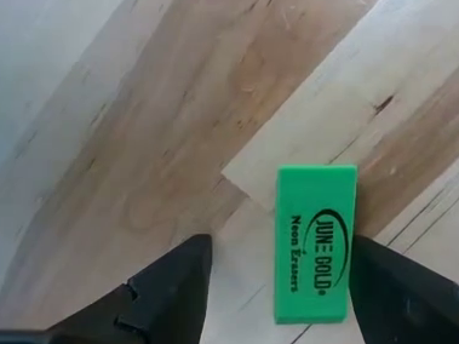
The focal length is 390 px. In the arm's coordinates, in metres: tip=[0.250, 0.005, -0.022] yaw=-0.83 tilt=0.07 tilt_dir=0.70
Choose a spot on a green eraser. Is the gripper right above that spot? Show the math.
Green eraser: pixel (316, 188)
Spot straight below the gripper: (284, 254)
Offset right in the picture ≈ 0.007 m
Offset up in the picture ≈ 0.022 m
Picture right, in the arm's axes = (cos(yaw), sin(yaw)) = (cos(-0.83), sin(-0.83)) = (0.675, -0.738)
Picture up, in the arm's axes = (-sin(yaw), cos(yaw)) = (0.738, 0.675)
Move = offset right * picture right + offset up * picture up = 0.007 * (0.675, -0.738) + 0.022 * (0.738, 0.675) = (0.021, 0.010) m
New position = tip + move = (0.250, 0.005) + (0.021, 0.010) = (0.271, 0.015) m
Distance to move = sqrt(0.021^2 + 0.010^2) = 0.023 m
Lined up (within 0.02 m)? 0.023 >= 0.02, so no
